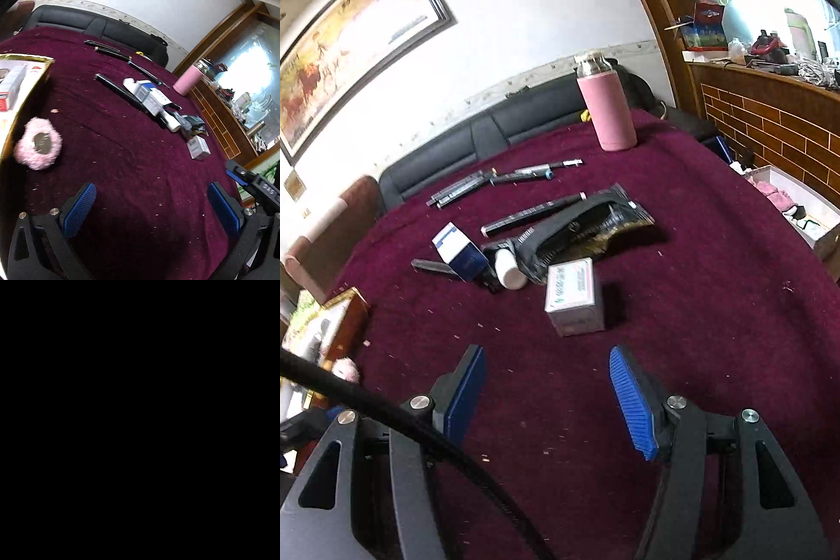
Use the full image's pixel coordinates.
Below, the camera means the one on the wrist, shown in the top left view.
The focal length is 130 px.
For the log: distance between the desk @ [141, 155] and the pink puff @ [38, 143]? (in cm) -> 14.9 centimeters
For the log: distance between pixel [60, 183] and pixel [214, 232]? (in cm) -> 28.0 centimeters
For the log: distance between pixel [135, 62] and pixel [184, 214]? (in cm) -> 54.4 centimeters
For the log: distance between pixel [197, 220] and pixel [260, 150]? (in cm) -> 91.1 centimeters
